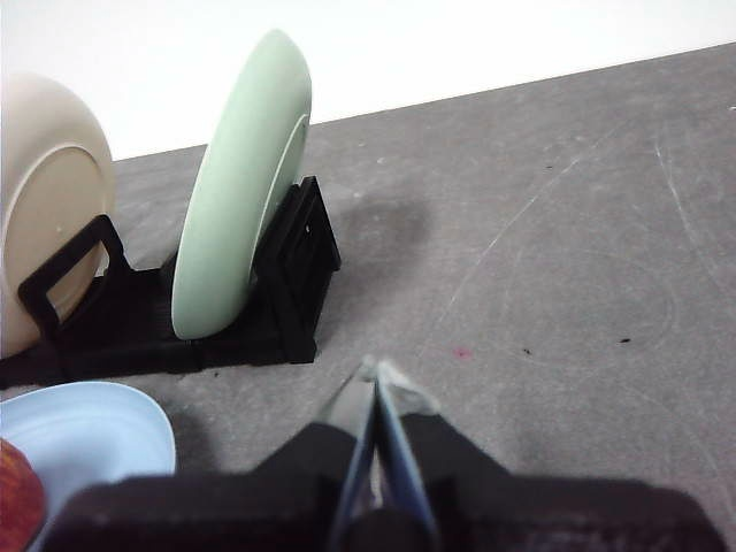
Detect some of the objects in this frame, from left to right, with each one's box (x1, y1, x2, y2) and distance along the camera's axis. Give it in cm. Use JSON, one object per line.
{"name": "red apple", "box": [0, 438, 45, 552], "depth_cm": 24.6}
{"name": "beige plate", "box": [0, 75, 114, 358], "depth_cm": 33.9}
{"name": "light blue plate", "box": [0, 382, 176, 552], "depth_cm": 30.7}
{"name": "green plate", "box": [171, 31, 312, 339], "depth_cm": 24.7}

